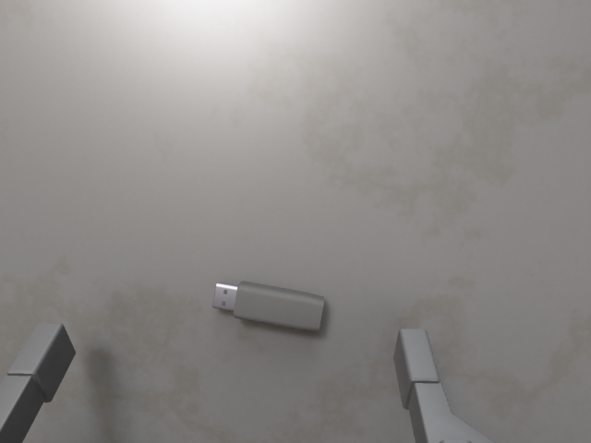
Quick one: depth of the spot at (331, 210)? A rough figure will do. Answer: 5 in
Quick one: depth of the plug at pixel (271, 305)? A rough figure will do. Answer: 5 in
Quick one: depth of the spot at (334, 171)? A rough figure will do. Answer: 5 in
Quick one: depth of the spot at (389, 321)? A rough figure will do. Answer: 6 in
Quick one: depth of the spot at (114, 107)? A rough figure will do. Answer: 5 in
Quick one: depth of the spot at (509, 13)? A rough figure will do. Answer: 5 in
